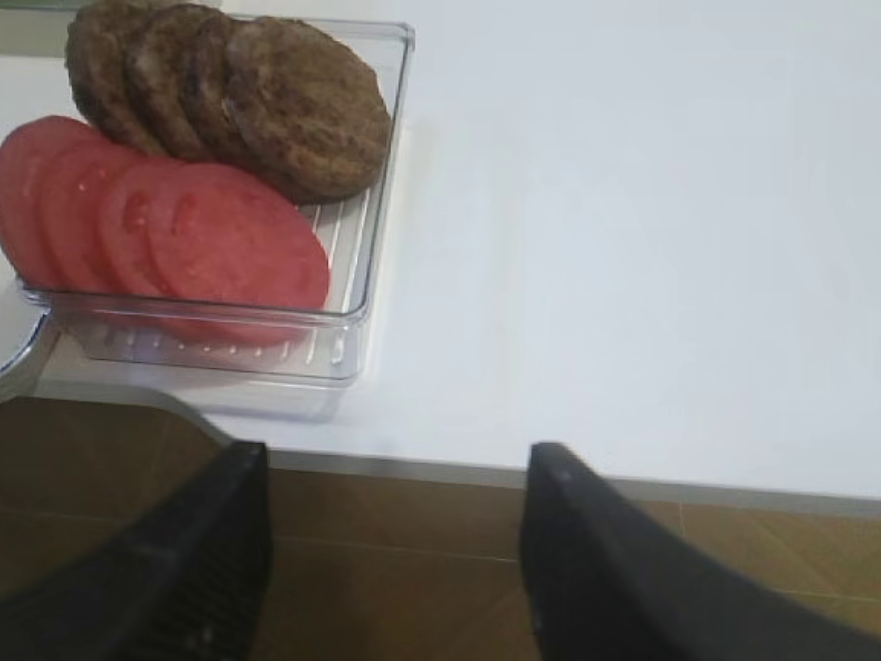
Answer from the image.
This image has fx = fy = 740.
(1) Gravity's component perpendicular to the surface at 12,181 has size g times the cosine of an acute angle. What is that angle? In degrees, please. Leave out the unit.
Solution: 27
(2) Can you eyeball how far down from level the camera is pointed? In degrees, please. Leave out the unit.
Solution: 54
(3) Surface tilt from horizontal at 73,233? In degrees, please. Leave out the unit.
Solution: 44
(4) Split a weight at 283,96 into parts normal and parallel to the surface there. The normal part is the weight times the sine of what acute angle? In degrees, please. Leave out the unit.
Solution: 43
